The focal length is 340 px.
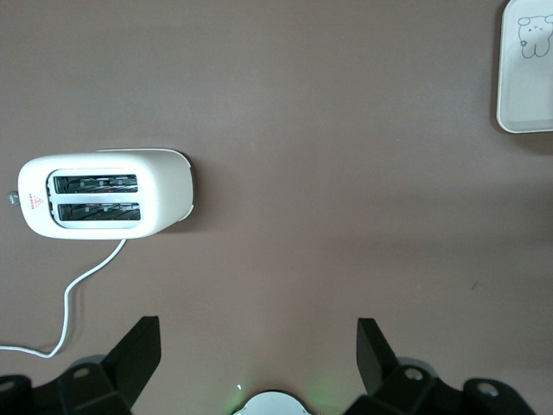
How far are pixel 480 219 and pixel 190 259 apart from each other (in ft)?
1.817

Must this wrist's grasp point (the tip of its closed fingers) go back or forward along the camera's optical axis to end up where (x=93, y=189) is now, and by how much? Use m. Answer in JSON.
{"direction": "forward", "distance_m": 0.343}

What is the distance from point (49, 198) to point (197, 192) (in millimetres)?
235

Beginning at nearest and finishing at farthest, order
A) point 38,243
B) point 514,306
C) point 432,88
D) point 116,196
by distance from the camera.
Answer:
point 116,196 → point 432,88 → point 514,306 → point 38,243

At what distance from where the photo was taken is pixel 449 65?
1.854 ft

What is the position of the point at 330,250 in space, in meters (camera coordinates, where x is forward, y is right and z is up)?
(0.640, 0.098, -0.075)

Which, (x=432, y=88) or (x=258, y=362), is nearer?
(x=432, y=88)

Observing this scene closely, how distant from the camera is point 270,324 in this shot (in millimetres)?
678

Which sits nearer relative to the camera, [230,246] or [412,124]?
[412,124]

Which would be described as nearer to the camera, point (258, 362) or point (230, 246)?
point (230, 246)

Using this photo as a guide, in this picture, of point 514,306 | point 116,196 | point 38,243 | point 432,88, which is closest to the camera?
point 116,196

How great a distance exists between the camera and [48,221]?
1.632 feet

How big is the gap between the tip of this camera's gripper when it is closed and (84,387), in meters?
0.081

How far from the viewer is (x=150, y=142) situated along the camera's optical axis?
0.625m

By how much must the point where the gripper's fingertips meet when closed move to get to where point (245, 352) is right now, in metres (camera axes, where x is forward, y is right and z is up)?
(0.529, -0.059, -0.231)

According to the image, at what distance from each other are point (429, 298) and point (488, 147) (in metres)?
0.298

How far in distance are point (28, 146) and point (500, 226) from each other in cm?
90.5

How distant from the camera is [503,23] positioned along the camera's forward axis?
1.787 feet

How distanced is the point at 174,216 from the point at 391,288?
0.426 meters

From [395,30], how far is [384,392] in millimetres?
609

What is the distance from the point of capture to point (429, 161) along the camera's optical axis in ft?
1.958

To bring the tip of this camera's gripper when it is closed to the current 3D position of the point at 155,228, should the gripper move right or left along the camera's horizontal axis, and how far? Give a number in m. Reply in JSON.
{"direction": "left", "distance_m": 0.177}

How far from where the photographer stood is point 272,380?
0.701 meters

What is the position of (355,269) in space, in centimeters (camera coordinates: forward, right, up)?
(64.3, 14.7, -11.2)

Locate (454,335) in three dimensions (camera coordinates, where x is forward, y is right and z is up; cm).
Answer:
(65.5, 34.7, -24.6)

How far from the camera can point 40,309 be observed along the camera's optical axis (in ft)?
2.323

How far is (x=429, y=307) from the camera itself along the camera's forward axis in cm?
64.8
